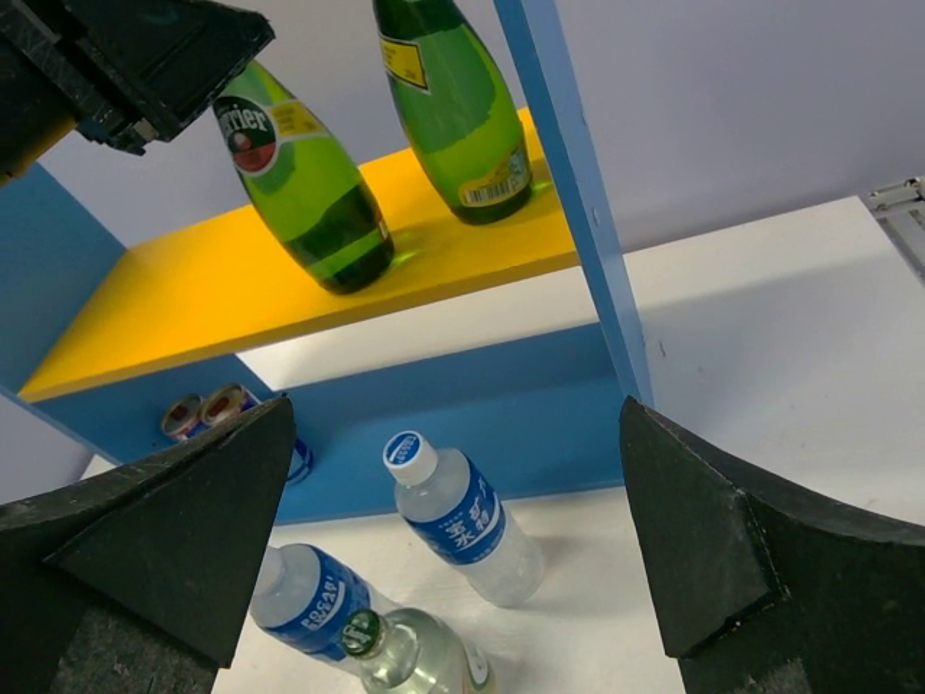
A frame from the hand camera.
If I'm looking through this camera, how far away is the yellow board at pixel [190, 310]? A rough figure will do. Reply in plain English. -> Around 46 cm.
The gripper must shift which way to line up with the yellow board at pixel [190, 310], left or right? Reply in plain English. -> That's left.
